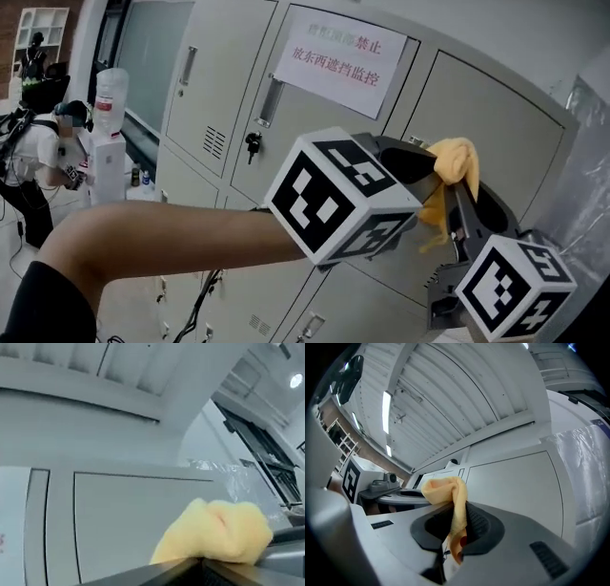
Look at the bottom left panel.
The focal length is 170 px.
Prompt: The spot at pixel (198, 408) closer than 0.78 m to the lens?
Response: no

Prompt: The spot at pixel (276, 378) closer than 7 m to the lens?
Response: yes

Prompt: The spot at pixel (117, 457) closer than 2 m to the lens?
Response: yes

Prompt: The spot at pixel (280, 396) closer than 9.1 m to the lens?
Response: yes

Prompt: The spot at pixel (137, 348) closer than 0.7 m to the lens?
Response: no

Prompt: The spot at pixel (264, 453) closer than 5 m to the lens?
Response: yes

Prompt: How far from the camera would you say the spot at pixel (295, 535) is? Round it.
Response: 0.1 m

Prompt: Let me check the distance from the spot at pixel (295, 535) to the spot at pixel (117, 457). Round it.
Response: 0.9 m

